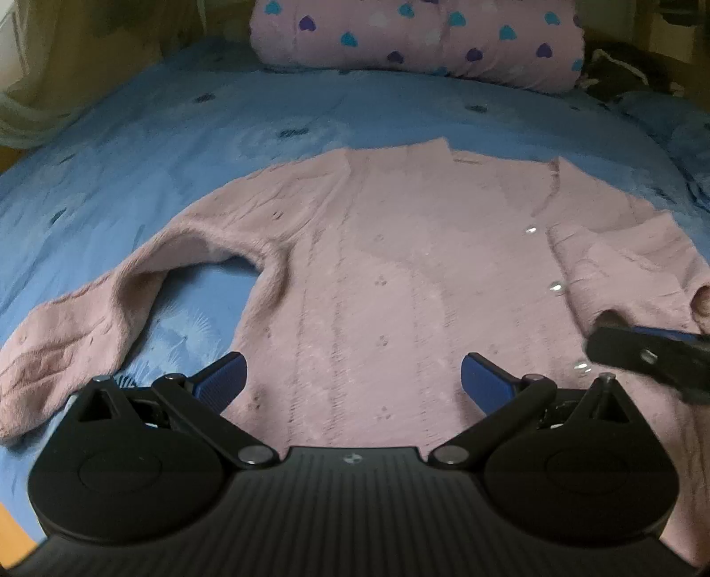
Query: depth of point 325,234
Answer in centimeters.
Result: Estimated at 26.5 cm.
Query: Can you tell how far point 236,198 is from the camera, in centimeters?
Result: Roughly 29.7 cm from the viewpoint.
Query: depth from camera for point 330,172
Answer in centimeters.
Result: Somewhere near 32.3 cm.
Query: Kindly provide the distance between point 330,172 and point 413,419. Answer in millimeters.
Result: ~250 mm
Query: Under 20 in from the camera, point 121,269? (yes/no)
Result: Yes.
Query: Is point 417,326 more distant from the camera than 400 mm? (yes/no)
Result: No.
